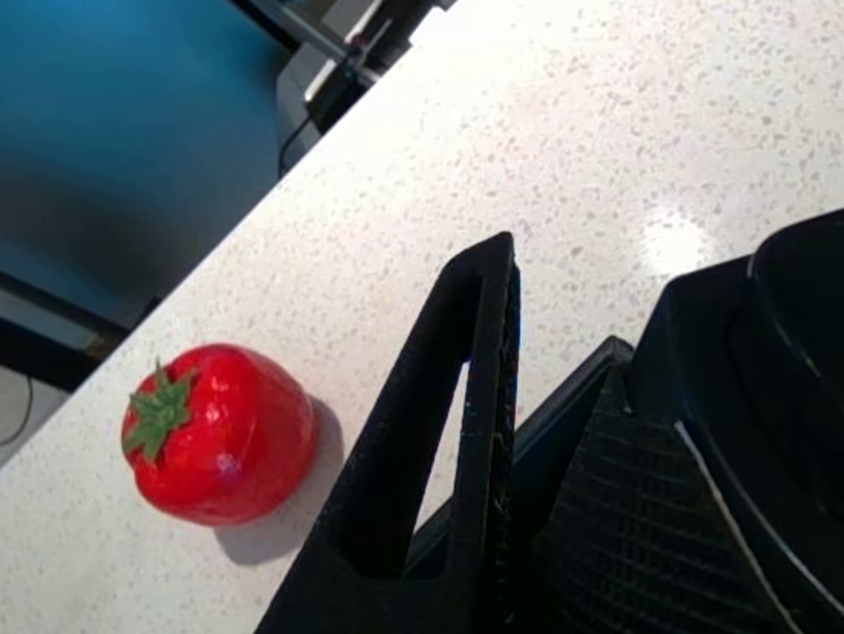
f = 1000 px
the red strawberry at [217, 435] z-depth (inches) = 15.9
the red strawberry at [217, 435] physical width (inches) = 3.2
